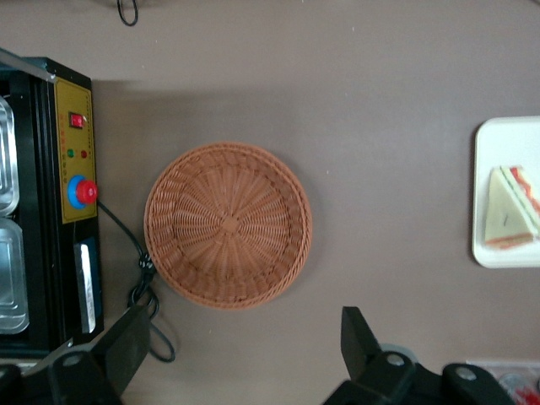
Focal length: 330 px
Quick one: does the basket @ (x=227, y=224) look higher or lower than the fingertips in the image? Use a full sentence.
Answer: In the image, the basket @ (x=227, y=224) appears higher than the fingertips.
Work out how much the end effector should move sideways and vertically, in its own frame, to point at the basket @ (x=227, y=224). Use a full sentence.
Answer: In the tool frame, pointing the fingers straight at the basket @ (x=227, y=224) calls for a shift of 2.7 in left and 2.1 in down.
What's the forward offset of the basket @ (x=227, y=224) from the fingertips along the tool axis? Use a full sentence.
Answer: The along-axis distance from the fingertips to the basket @ (x=227, y=224) works out to 17.3 in.
